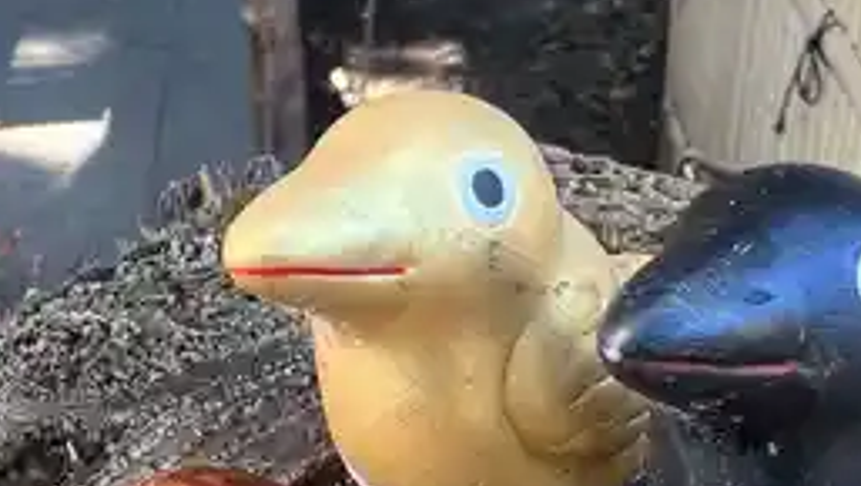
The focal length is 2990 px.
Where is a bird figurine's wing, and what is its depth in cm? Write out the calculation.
Location: (571, 367)
Endpoints: (567, 457), (574, 222)
Size in pixels = sqrt((574 - 567)^2 + (457 - 222)^2) = 235 px
Actual size: about 3.1 cm
Depth = focal length * actual size / size in pixels = 2990 * 3.1 / 235 = 39.4 cm
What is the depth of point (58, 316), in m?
0.491
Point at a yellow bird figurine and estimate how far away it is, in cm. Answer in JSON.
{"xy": [450, 330], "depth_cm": 39.2}
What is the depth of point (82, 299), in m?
0.497
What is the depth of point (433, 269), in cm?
38.3
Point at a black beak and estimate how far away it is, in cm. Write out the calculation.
Location: (701, 336)
Endpoints: (601, 326), (805, 346)
Size in pixels = sqrt((805 - 601)^2 + (346 - 326)^2) = 205 px
Actual size: about 2.5 cm
Depth = focal length * actual size / size in pixels = 2990 * 2.5 / 205 = 36.5 cm
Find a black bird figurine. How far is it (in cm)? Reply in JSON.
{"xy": [809, 440], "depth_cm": 37.9}
